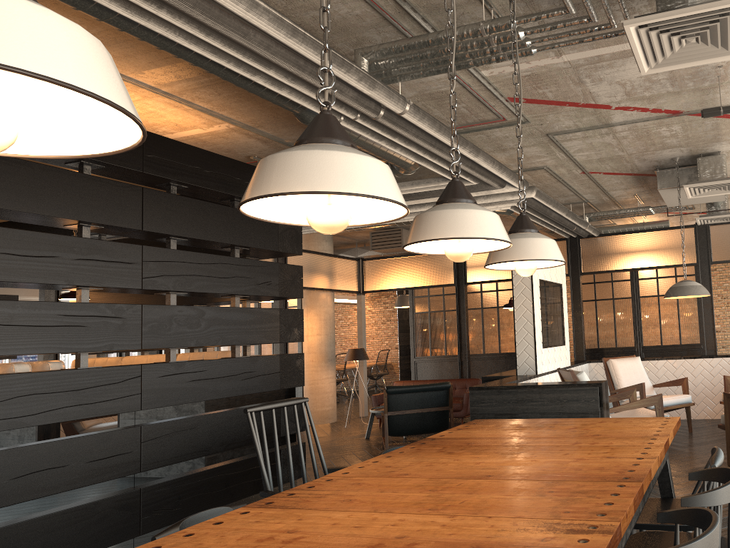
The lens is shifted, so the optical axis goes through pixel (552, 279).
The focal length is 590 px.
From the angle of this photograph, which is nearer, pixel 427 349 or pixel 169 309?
pixel 169 309

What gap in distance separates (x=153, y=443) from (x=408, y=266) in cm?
647

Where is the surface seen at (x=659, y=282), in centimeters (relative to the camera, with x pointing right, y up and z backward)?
(178, -4, -996)

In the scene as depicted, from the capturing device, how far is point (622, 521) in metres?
1.47

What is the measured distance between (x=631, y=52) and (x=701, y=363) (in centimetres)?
496

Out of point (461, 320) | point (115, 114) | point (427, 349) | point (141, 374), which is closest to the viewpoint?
point (115, 114)

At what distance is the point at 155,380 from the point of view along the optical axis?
3880mm

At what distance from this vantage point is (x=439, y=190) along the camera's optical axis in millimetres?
6008

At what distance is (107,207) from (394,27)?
2.10m

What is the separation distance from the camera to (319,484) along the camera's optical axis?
2014 millimetres

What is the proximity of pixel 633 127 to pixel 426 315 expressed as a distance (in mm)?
6819

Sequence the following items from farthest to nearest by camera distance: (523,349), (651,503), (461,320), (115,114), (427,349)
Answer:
(427,349) > (461,320) > (523,349) > (651,503) > (115,114)

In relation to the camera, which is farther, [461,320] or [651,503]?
[461,320]

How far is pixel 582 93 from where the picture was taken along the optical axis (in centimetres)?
463

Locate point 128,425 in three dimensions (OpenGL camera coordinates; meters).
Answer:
(-2.68, -0.92, -3.74)

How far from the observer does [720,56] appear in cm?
326

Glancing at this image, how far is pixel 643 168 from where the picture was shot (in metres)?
6.94

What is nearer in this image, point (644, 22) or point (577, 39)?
point (644, 22)

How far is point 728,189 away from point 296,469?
5.13m

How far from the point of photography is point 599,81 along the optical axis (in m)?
4.43

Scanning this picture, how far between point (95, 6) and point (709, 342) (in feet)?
25.2

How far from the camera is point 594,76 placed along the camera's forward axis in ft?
14.2

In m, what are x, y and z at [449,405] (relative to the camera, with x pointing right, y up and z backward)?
(-1.12, -1.37, -6.45)
